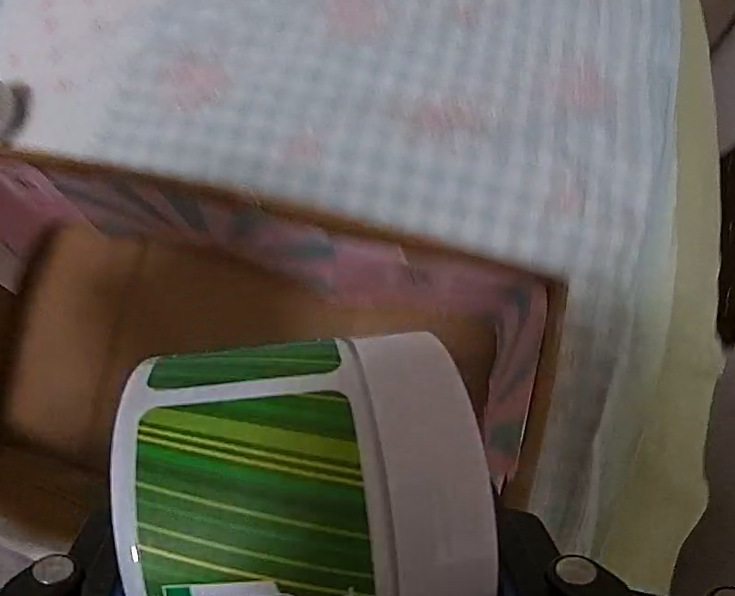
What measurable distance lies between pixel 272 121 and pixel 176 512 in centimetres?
27.9

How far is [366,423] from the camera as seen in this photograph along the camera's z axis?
83 mm

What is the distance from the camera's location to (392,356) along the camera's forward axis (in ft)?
0.309

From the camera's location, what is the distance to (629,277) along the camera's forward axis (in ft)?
0.978

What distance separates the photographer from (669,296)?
0.978ft

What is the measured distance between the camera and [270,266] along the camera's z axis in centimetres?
27.6

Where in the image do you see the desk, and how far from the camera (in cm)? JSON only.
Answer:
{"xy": [383, 18], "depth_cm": 33.1}

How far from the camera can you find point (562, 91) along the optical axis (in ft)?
1.058

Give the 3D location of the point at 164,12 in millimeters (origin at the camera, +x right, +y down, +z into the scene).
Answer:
(-135, -199, 333)

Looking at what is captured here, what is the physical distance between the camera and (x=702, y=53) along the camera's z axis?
13.46 inches

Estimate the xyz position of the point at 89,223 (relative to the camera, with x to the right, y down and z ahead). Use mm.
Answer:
(-151, -42, 278)

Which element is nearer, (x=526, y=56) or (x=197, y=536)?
(x=197, y=536)

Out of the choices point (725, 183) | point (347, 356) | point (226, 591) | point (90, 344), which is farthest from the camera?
point (725, 183)

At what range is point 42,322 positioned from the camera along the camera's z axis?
28.4 centimetres

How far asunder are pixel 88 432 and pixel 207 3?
0.287 meters

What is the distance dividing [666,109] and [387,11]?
19.6cm

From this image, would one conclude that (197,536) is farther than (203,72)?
No

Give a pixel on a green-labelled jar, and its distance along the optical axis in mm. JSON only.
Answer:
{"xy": [301, 509], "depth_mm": 76}

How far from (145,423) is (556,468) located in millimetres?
250
